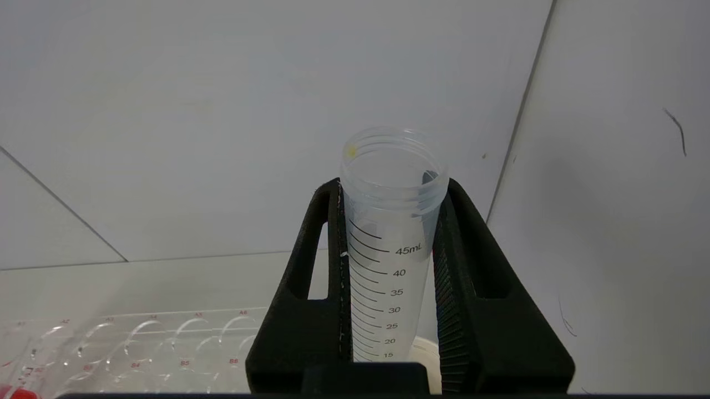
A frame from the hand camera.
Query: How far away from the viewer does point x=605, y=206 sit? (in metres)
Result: 0.174 m.
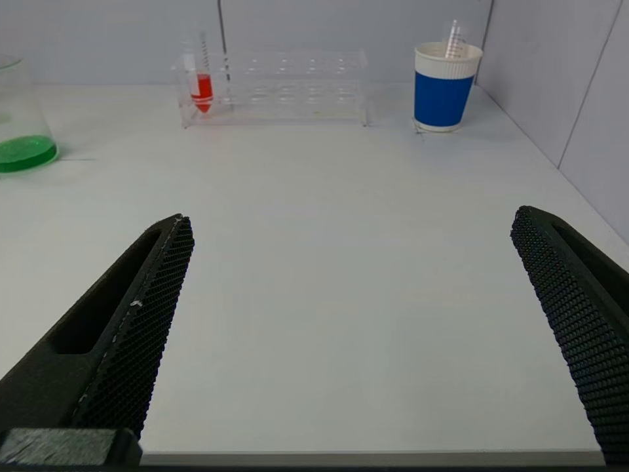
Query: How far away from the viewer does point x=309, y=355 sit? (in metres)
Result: 0.267 m.
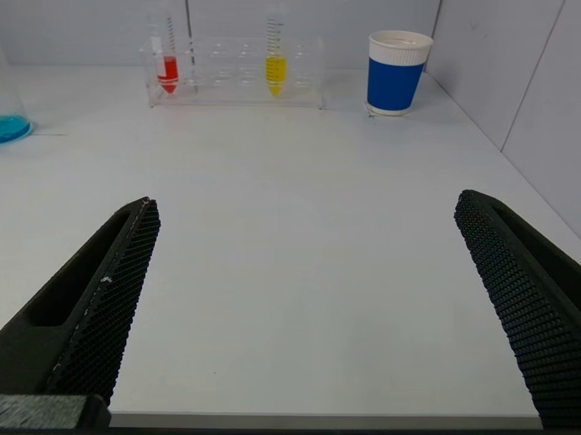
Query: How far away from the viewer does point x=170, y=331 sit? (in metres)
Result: 0.251 m.
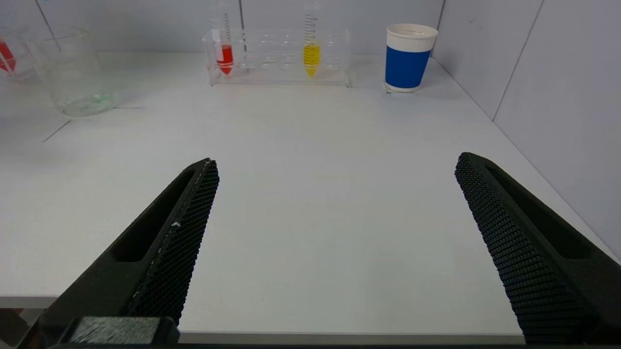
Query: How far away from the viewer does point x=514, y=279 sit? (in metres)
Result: 0.088 m.
